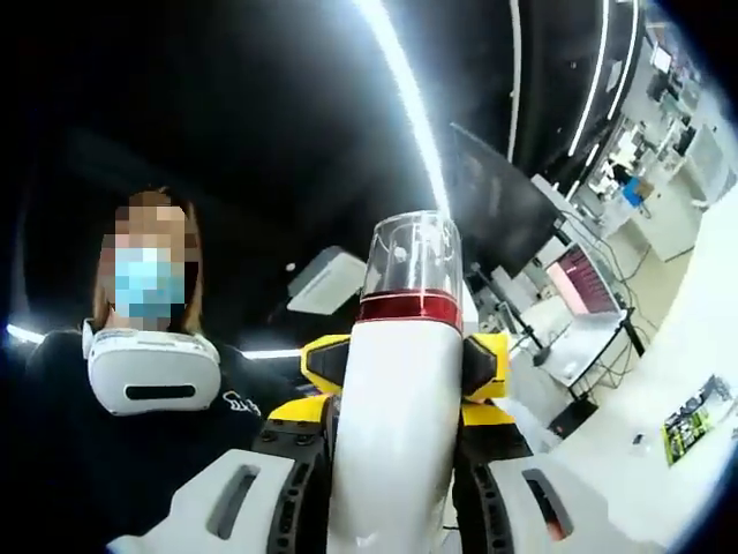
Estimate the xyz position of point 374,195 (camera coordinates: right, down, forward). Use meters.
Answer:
(-0.103, -1.052, 2.609)

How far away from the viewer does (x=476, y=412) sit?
0.087 metres

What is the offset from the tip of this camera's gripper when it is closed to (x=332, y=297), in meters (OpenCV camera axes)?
(-0.673, 0.050, 3.020)

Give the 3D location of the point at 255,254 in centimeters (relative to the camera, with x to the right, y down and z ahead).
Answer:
(-134.8, -36.5, 230.6)

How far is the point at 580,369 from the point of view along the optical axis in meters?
0.444

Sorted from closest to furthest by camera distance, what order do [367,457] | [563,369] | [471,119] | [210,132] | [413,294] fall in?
[367,457]
[413,294]
[563,369]
[210,132]
[471,119]

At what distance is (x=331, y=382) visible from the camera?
122 millimetres

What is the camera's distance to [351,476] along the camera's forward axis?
64 mm

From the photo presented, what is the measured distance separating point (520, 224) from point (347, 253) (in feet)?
7.270

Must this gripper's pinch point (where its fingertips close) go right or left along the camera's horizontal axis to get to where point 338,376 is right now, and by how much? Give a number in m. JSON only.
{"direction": "left", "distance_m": 0.035}

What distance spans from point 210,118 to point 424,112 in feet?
5.519

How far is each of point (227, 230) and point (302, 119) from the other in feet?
3.976

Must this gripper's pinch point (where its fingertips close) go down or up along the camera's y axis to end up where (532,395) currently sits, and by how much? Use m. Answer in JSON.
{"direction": "down", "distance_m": 0.723}

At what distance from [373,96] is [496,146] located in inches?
88.21

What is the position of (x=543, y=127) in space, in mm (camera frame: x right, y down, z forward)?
(2749, -2773, 2813)

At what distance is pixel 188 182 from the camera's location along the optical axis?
4.546 feet

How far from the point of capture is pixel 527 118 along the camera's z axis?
2.525 metres

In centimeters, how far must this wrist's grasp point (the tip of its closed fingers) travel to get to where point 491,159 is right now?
56.4

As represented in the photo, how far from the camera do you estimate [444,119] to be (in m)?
2.144

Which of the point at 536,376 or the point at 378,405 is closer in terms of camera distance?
the point at 378,405

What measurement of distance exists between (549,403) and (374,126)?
2.718 meters

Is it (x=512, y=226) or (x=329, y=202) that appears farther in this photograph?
(x=329, y=202)

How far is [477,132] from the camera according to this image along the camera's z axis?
2503mm

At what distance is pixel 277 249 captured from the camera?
8.013 ft

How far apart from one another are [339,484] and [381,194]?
2.816 metres

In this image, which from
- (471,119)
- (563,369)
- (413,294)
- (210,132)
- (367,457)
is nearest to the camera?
(367,457)
